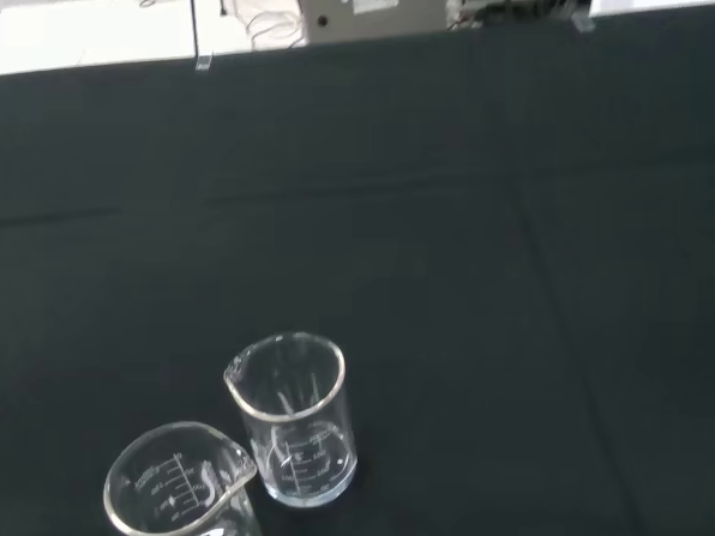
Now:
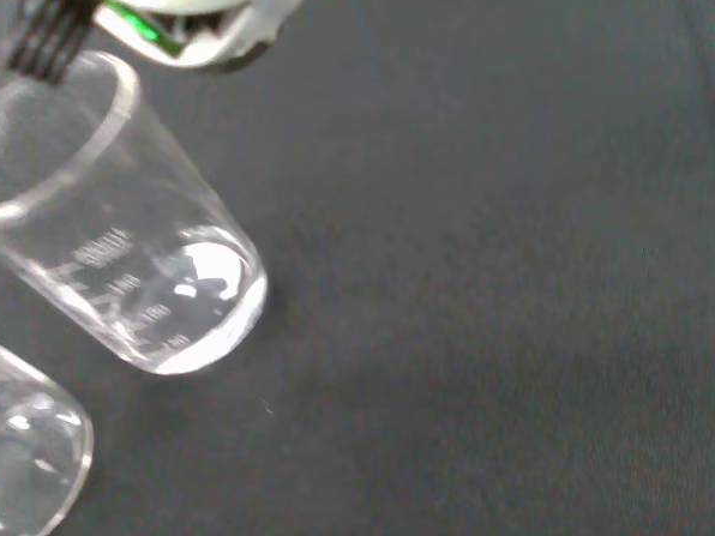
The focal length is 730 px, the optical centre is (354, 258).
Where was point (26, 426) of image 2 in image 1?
[220, 535]
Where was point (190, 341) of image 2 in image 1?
[327, 489]
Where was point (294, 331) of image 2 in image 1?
[376, 487]
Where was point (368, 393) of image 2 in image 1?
[425, 523]
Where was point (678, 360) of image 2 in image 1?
[572, 512]
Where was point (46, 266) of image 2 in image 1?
[289, 445]
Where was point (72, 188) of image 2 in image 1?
[321, 409]
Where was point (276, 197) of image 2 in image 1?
[348, 406]
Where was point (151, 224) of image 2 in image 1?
[335, 426]
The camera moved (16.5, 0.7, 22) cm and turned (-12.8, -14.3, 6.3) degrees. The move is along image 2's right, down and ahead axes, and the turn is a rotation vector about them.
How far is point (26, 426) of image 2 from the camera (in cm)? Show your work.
Same point in image 1: (220, 535)
Lens distortion: small
Corrected for the turn = (220, 535) rotated by (12.8, 14.3, -6.3) degrees = (427, 360)
Disparity in x = 427 − 26 = 401 px
Pixels from centre = 427 − 354 = 73 px
Depth = (focal length × move right − pixels from centre × move ahead) / disparity = (730 × 16.5 − 73 × 22) / 401 = (12045 − 1606) / 401 = 10439 / 401 = 26.0 cm
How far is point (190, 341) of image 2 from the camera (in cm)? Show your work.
Same point in image 1: (327, 489)
Lens distortion: small
Corrected for the turn = (327, 489) rotated by (12.8, 14.3, -6.3) degrees = (526, 313)
Disparity in x = 526 − 190 = 336 px
Pixels from centre = 526 − 354 = 172 px
Depth = (focal length × move right − pixels from centre × move ahead) / disparity = (730 × 16.5 − 172 × 22) / 336 = (12045 − 3784) / 336 = 8261 / 336 = 24.6 cm
